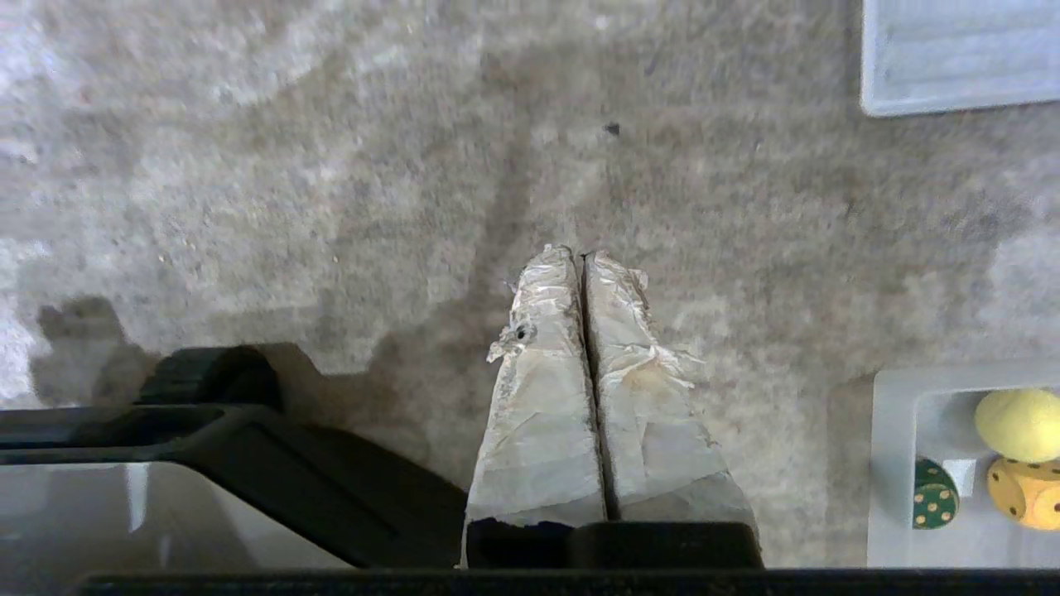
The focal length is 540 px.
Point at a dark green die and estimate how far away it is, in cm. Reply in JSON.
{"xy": [935, 493], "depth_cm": 46.7}
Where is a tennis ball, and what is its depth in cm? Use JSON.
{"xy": [1021, 424], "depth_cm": 45.0}
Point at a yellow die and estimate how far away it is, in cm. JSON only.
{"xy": [1026, 492], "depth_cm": 46.6}
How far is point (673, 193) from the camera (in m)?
0.48
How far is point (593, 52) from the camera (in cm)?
45.7
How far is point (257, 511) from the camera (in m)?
0.29
